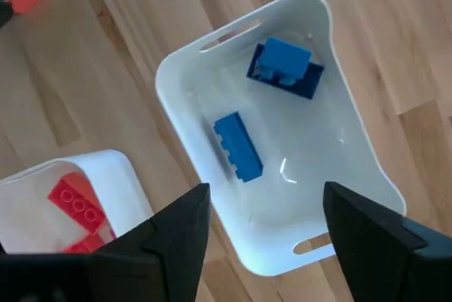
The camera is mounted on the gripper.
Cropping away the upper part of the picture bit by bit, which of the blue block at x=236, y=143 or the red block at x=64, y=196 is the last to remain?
The red block.
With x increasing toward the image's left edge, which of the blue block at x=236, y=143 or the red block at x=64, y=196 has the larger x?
The red block.
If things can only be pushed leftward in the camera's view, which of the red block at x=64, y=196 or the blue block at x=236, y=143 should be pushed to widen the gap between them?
The red block.
